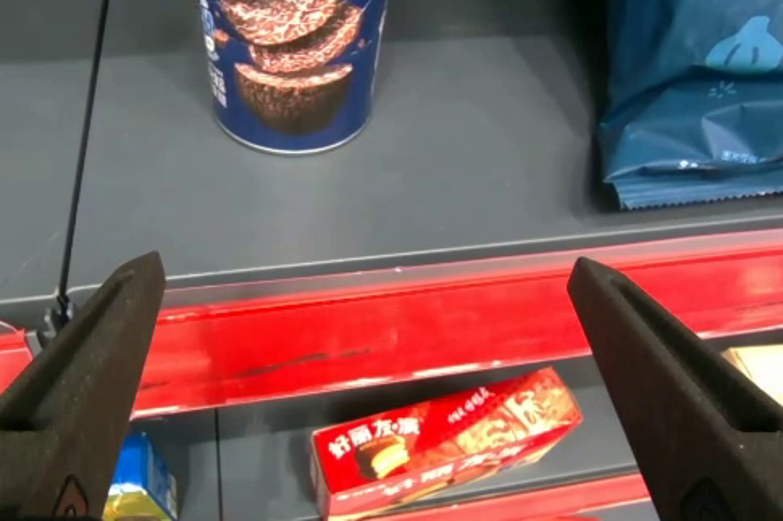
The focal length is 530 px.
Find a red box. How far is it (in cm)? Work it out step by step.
Location: (448, 442)
Edge pixels: (324, 479), (578, 408)
Apparent size = √((578 − 324)² + (479 − 408)²) = 264 px
Physical size ≈ 23.8 cm
Distance from the camera = focal length × physical size / apparent size = 530 × 23.8 / 264 = 47.8 cm
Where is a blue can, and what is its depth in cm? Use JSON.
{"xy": [293, 57], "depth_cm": 18.5}
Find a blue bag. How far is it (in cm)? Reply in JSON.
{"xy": [724, 95], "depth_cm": 17.8}
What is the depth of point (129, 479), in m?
0.413
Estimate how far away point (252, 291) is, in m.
0.174
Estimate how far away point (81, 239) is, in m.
0.185
